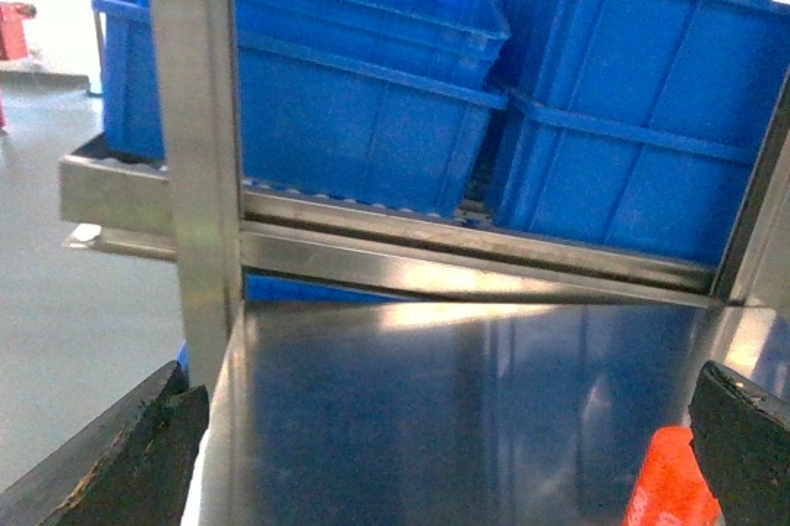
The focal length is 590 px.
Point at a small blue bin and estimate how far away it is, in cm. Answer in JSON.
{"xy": [577, 176], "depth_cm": 69.7}
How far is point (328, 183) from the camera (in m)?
0.73
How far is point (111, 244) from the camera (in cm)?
65.1
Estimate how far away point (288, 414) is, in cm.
47.0
